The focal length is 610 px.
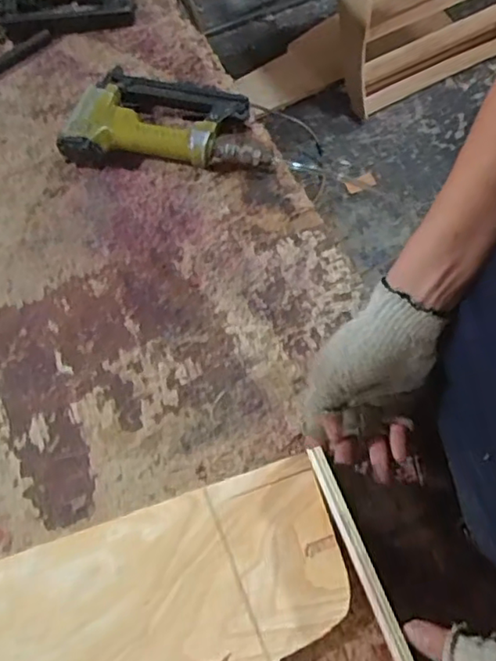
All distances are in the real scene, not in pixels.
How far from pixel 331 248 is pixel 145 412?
0.799 ft

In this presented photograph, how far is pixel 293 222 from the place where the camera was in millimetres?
648

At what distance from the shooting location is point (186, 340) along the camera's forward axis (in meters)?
0.61

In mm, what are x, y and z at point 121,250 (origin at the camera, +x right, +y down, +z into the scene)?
(-133, -86, 653)

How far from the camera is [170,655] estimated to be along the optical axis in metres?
0.51

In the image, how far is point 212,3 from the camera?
1.70 metres

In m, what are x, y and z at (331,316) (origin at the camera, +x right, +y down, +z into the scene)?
(0.084, -0.015, 0.608)

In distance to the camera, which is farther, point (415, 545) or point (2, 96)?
point (2, 96)

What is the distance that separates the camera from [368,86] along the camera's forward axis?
1453 millimetres

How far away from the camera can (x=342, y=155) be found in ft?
4.87

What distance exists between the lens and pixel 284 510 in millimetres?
537

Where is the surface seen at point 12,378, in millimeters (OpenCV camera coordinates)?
(-223, 42, 616)

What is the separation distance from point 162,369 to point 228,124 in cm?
29.4

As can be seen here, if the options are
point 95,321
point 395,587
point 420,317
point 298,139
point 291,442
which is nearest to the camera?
point 420,317

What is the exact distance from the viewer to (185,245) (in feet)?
2.13

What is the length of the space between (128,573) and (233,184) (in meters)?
0.39

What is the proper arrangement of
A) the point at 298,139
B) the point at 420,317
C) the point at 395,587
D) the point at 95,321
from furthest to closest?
the point at 298,139, the point at 95,321, the point at 395,587, the point at 420,317

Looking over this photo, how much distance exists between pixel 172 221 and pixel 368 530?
361 mm

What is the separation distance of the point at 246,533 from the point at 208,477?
61 millimetres

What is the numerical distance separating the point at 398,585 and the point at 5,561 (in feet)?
1.03

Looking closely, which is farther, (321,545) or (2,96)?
(2,96)

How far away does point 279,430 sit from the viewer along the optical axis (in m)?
0.57

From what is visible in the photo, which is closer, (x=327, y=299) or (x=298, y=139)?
(x=327, y=299)
